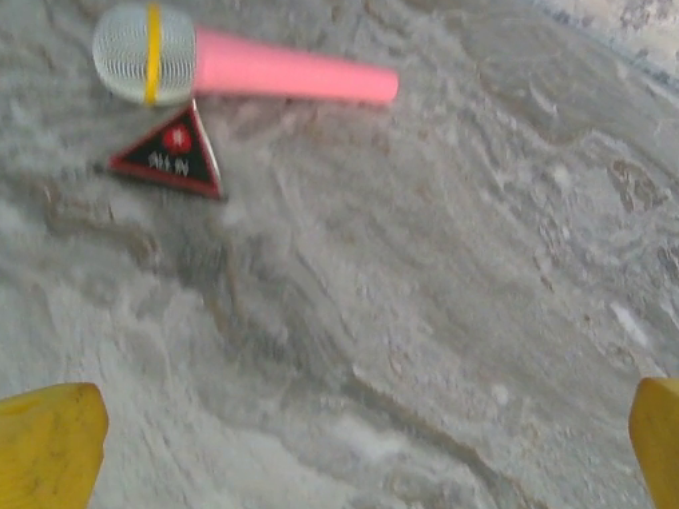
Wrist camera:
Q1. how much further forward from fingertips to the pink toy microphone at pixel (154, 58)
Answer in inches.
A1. 8.0

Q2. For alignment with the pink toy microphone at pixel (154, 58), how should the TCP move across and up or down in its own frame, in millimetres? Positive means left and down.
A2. (107, -29)

